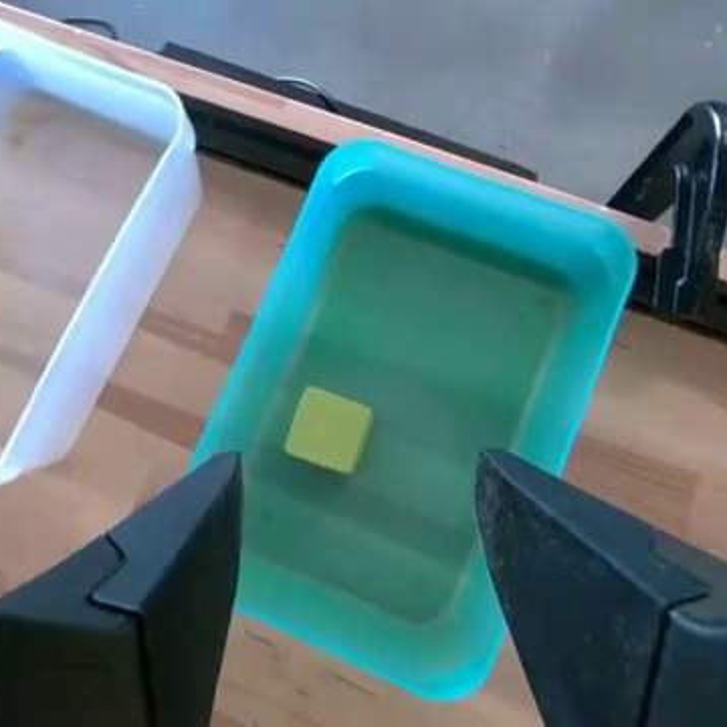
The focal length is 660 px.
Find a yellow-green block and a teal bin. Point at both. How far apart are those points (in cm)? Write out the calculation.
Yellow-green block: at (330, 429), depth ≈ 27.9 cm
Teal bin: at (566, 263), depth ≈ 28.9 cm
Gap in the image plane ≈ 12.8 cm
Depth gap = 28.9 - 27.9 = 1.0 cm
Distance = √(gap in the image plane² + depth gap²) = √(12.8² + 1.0²) = 12.8 cm
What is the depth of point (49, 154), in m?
0.355
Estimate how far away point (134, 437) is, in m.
0.324
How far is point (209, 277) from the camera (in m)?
0.335
